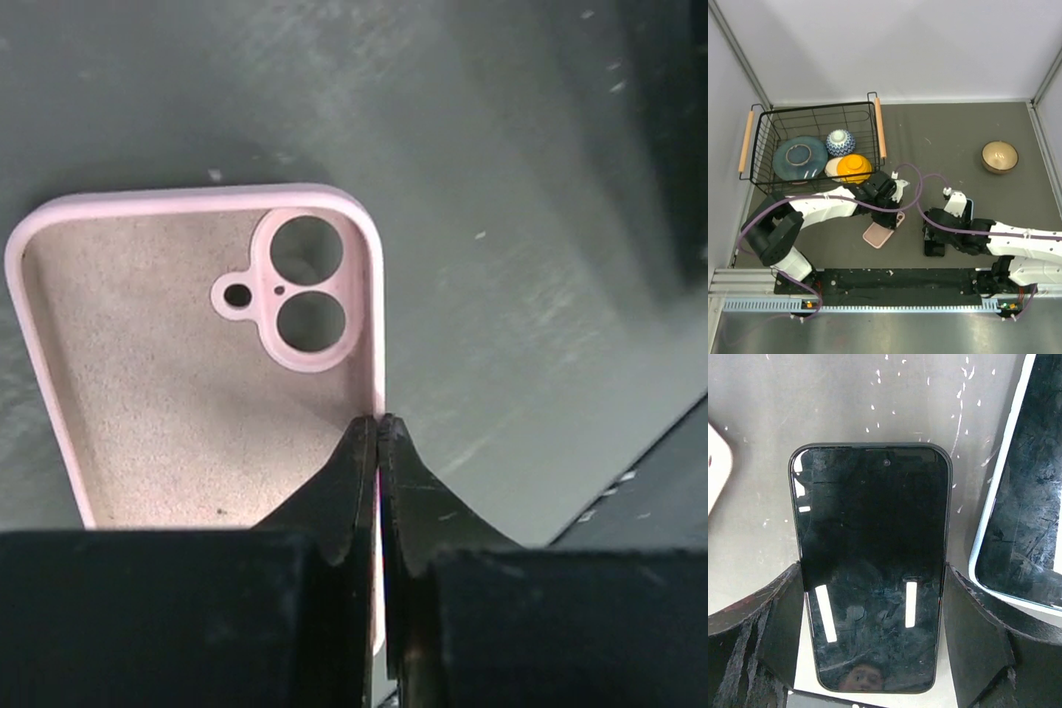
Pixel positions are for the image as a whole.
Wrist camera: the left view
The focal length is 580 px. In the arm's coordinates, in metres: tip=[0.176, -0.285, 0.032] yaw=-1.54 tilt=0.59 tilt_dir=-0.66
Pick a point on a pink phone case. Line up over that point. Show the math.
Pink phone case: at (160, 371)
Going straight down, the gripper lands at: (352, 396)
Offset right in the image ≈ -0.050 m
Offset up in the image ≈ 0.020 m
Image right, in the arm's axes = (cos(yaw), sin(yaw)) = (cos(-1.54), sin(-1.54)) = (0.031, -1.000)
Image up, in the arm's axes = (-sin(yaw), cos(yaw)) = (1.000, 0.031)
Move = offset right × image right + offset up × image up = -0.050 × (0.031, -1.000) + 0.020 × (1.000, 0.031) = (0.018, 0.051) m
New position = tip + move = (0.176, -0.285) + (0.018, 0.051) = (0.194, -0.234) m
Length of the move = √(0.018² + 0.051²) = 0.054 m
Lined up before the move (within 0.02 m)? 0.054 ≥ 0.02, so no
